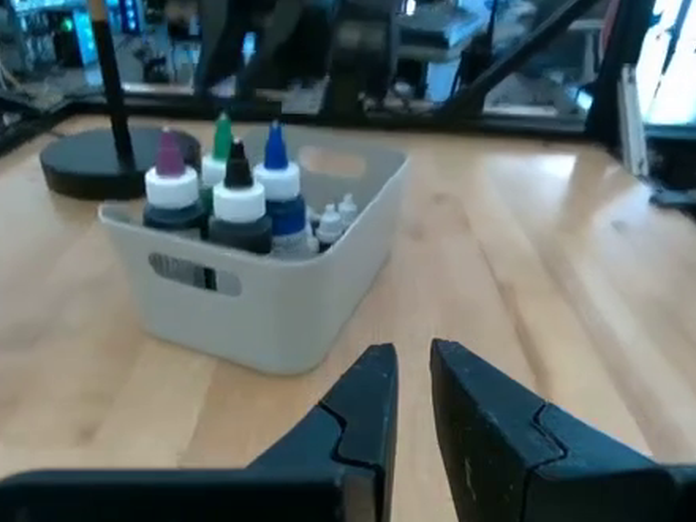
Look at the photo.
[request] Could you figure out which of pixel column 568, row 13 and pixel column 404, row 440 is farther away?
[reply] Pixel column 568, row 13
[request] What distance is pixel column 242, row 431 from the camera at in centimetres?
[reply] 26.2 cm
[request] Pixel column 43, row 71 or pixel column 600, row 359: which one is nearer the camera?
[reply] Pixel column 600, row 359
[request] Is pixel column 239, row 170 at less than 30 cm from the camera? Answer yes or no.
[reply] Yes
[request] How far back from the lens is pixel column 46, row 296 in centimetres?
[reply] 35.1 cm
